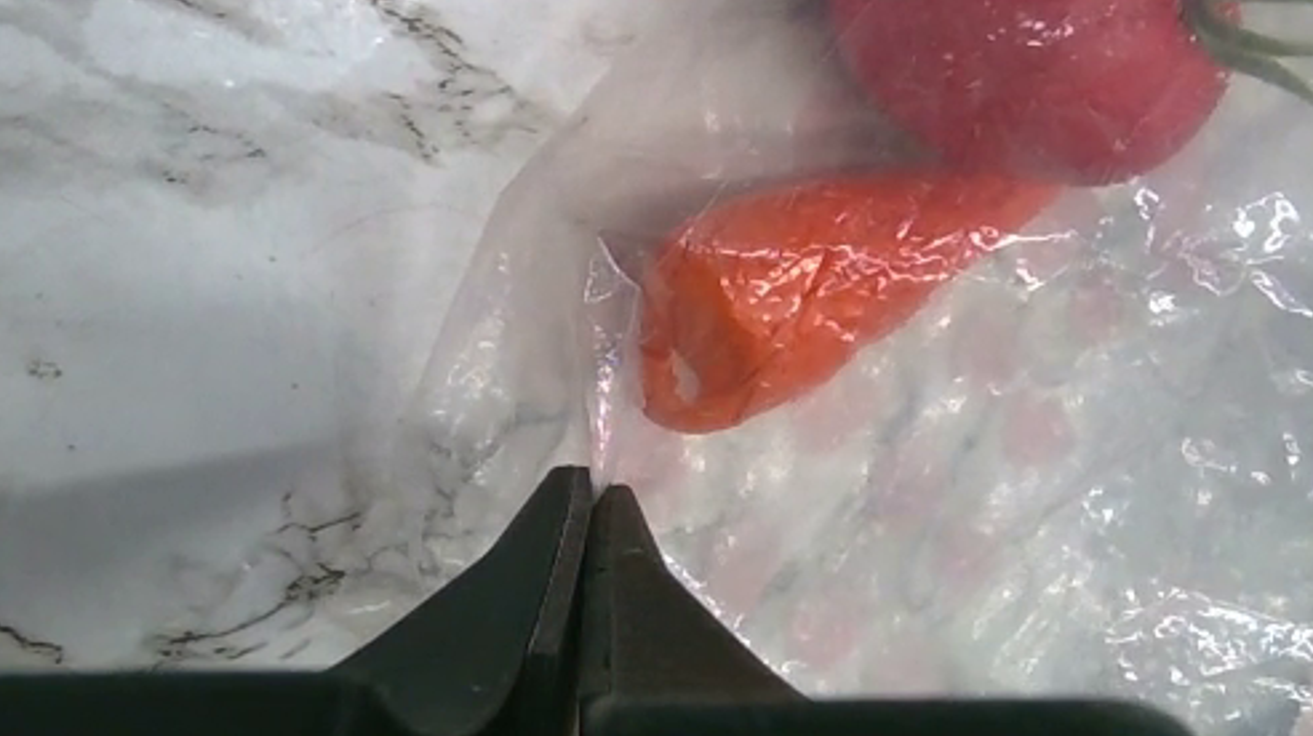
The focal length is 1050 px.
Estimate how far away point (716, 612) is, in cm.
21.0
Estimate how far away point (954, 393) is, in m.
0.23
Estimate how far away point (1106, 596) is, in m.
0.27
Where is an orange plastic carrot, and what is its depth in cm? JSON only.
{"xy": [777, 284], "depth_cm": 15.6}
